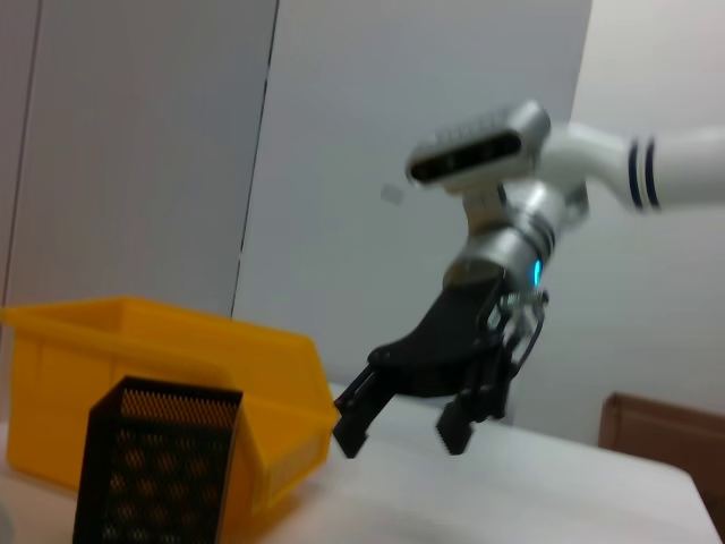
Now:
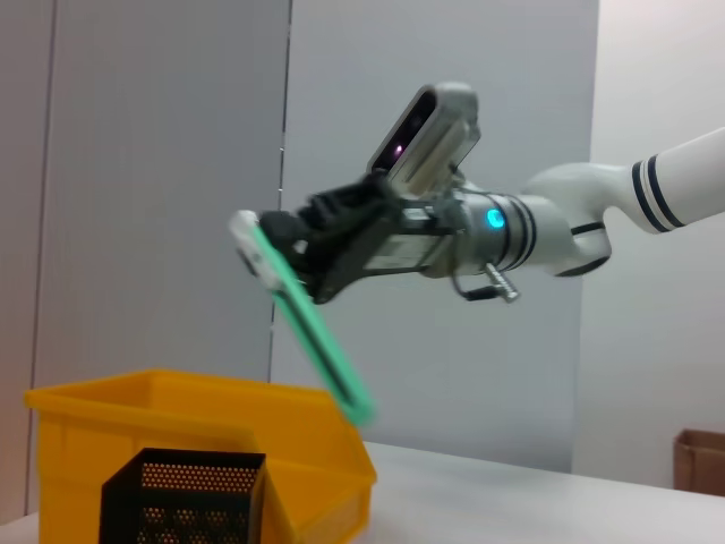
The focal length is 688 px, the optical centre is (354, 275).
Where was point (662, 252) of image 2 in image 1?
[617, 222]
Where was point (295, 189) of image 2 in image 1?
[275, 127]
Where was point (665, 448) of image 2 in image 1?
[596, 407]
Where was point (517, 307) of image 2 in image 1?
hidden
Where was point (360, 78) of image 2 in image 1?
[352, 20]
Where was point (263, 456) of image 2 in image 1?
[241, 393]
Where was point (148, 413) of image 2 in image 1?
[128, 341]
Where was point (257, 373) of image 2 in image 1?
[222, 306]
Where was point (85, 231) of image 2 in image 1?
[65, 151]
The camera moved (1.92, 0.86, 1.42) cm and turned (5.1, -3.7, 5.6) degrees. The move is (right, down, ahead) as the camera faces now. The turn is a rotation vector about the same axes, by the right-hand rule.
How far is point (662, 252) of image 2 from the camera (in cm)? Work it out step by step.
Same point in image 1: (617, 222)
Lens distortion: small
Without the rotation = (617, 222) rotated by (-5.1, 3.7, -5.6) degrees = (664, 254)
Disparity in x = 664 - 662 = 2 px, too small to triangulate
Depth ≈ 255.1 cm
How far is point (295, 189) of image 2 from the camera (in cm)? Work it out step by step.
Same point in image 1: (275, 127)
Lens distortion: small
Without the rotation = (275, 127) rotated by (-5.1, 3.7, -5.6) degrees = (310, 197)
Disparity in x = 310 - 295 = 15 px
Pixels from centre = 310 - 354 = -44 px
Depth = (focal length × move right - pixels from centre × move ahead) / disparity = (688 × 1.92 - (-44) × 1.42) / 15 = (1320.96 - (-62.48)) / 15 = 1383.44 / 15 = 92.2 cm
